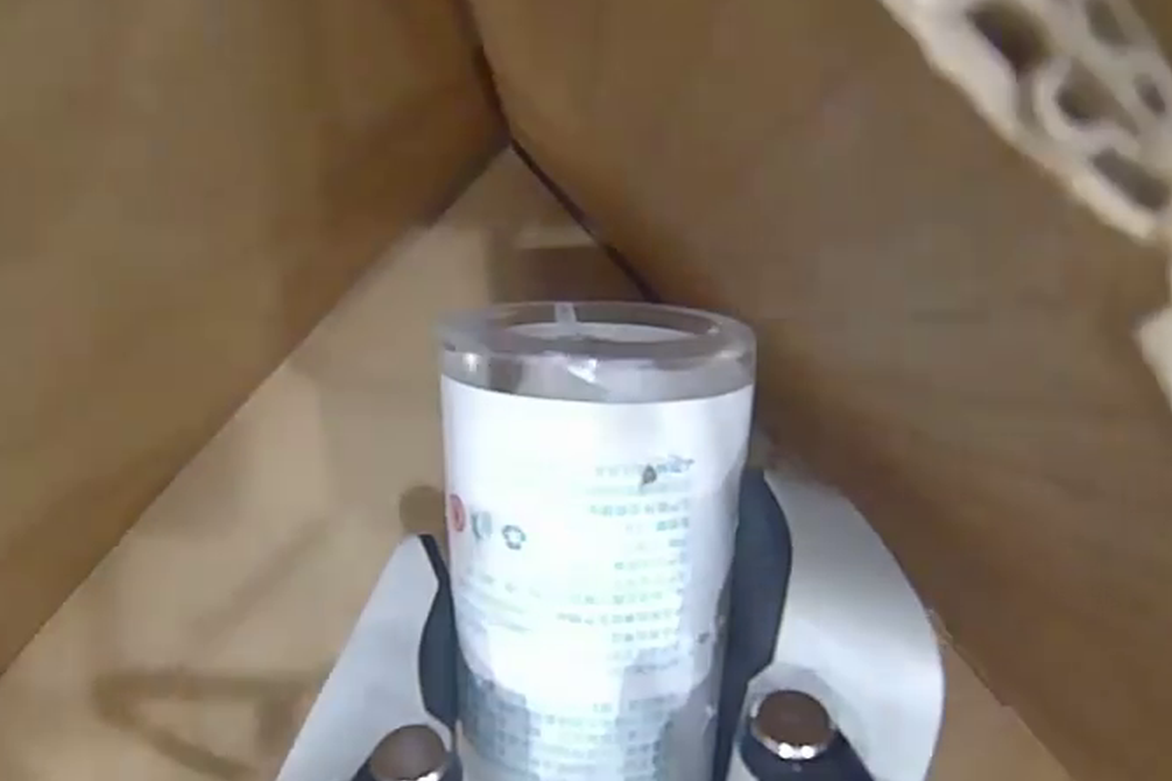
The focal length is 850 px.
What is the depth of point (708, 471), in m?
0.102
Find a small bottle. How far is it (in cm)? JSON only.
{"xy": [593, 429], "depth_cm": 9.6}
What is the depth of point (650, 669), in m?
0.104
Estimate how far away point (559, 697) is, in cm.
10.3
